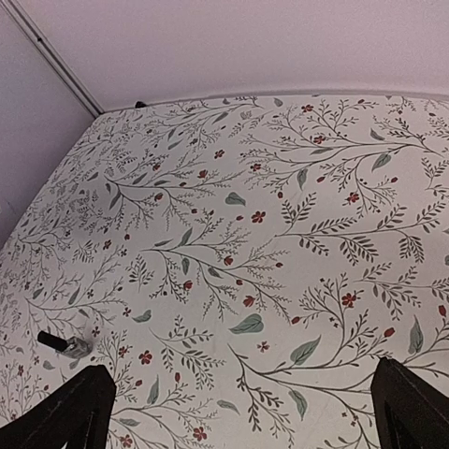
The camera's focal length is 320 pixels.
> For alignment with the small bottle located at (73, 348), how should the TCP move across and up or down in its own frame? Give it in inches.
You'd move 7.8 in left and 7.5 in down.
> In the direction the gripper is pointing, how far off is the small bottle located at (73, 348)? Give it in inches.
It's 6.9 in.
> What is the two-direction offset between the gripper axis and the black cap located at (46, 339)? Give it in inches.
Go 8.7 in left and 6.5 in down.
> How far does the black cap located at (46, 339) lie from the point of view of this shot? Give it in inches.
It's about 12.2 in away.
